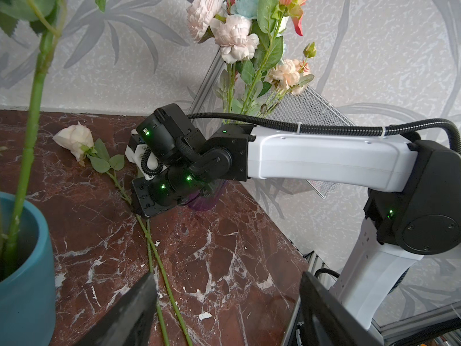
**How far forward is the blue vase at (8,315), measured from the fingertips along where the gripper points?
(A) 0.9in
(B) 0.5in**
B

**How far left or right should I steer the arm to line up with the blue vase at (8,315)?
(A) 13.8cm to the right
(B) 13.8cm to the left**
B

